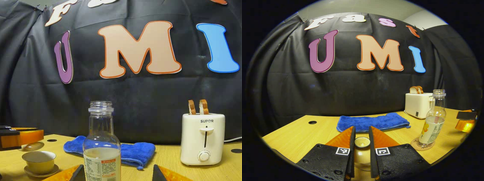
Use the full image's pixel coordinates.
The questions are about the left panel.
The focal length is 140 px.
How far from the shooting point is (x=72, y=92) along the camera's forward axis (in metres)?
0.757

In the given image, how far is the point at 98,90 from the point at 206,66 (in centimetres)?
55.6

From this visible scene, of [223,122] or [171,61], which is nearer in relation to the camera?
[223,122]

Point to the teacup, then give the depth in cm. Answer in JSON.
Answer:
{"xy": [38, 162], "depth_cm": 26.3}

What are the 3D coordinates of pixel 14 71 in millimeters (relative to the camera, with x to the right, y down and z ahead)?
(-975, -239, 979)

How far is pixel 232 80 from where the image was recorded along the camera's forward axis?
1.616 feet

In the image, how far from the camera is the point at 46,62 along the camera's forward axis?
86.8 centimetres

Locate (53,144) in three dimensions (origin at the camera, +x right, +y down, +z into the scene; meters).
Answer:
(-0.351, 0.301, 0.586)

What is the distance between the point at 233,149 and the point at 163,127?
366mm

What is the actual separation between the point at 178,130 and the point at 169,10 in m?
0.753

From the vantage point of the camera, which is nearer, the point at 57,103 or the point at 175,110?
the point at 175,110

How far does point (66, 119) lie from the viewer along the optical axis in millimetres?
759

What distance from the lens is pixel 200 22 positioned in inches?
22.57

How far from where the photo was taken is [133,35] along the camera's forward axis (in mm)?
676

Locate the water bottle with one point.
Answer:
(102,152)

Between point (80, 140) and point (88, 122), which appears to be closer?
point (80, 140)

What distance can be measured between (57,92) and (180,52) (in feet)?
2.415

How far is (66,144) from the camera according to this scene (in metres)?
0.508

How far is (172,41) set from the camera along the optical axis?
61.2 centimetres
